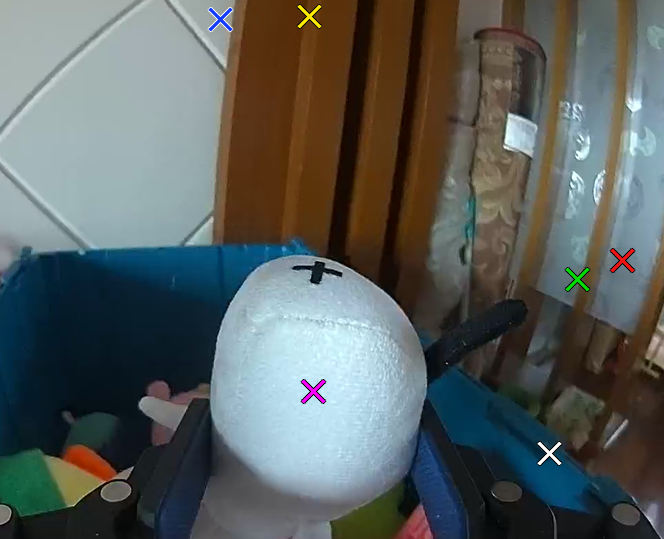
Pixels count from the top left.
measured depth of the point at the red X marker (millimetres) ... 936
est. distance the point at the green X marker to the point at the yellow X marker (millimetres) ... 945
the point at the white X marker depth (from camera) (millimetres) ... 214
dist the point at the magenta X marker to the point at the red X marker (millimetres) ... 1147
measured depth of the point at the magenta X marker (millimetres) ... 89
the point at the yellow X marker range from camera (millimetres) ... 626
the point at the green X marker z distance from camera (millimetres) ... 1049
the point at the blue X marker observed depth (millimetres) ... 652
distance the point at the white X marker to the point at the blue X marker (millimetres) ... 781
